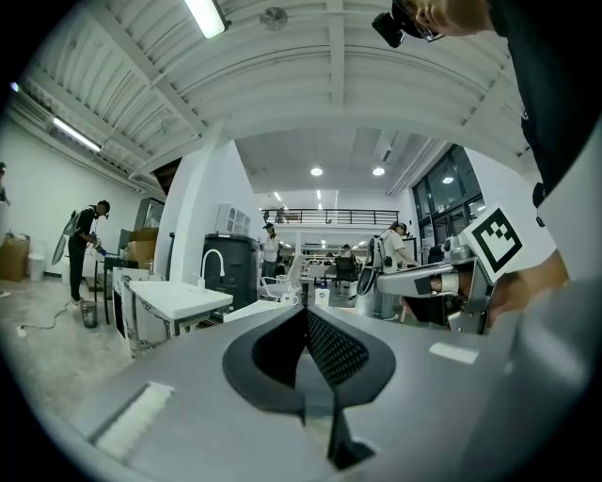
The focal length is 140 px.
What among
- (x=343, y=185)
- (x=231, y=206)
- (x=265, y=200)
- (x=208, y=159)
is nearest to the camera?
(x=208, y=159)

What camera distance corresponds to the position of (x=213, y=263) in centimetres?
135.1

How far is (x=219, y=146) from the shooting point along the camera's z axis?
1395 mm

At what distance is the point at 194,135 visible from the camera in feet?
4.586

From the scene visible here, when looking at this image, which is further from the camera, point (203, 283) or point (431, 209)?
point (431, 209)

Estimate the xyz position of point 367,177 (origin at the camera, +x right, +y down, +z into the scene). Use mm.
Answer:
(3229, -3041, 6414)

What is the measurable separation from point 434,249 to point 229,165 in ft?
15.314

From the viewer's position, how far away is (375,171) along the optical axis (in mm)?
5284

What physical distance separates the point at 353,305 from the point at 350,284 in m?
2.514

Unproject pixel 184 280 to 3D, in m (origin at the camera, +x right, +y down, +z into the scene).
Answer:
(-1.107, 0.394, 1.081)

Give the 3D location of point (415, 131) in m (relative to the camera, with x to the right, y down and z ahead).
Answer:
(1.357, -1.291, 1.190)

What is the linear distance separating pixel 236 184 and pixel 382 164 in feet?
19.509

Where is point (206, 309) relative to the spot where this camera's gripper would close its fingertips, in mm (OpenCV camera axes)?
(-552, 350, 555)

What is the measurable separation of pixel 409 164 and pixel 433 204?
1840 millimetres

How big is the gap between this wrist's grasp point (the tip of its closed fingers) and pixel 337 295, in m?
3.586

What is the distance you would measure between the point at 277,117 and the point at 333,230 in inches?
218.24

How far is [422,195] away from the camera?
473.1 cm

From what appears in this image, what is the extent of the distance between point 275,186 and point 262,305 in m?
7.326

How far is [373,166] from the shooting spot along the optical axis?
18.501ft

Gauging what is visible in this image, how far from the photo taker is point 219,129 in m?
1.361

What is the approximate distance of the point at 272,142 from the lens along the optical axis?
4996 millimetres

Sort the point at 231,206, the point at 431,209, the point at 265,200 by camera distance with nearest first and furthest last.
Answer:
the point at 231,206, the point at 431,209, the point at 265,200

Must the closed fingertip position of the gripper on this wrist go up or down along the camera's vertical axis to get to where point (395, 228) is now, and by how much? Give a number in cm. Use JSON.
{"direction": "up", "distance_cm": 20.1}

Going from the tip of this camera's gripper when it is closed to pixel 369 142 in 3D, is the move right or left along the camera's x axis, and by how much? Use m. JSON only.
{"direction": "right", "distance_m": 2.552}

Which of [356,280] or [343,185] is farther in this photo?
[343,185]

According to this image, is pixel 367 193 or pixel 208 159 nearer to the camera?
pixel 208 159

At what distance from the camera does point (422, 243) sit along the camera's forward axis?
15.954 feet
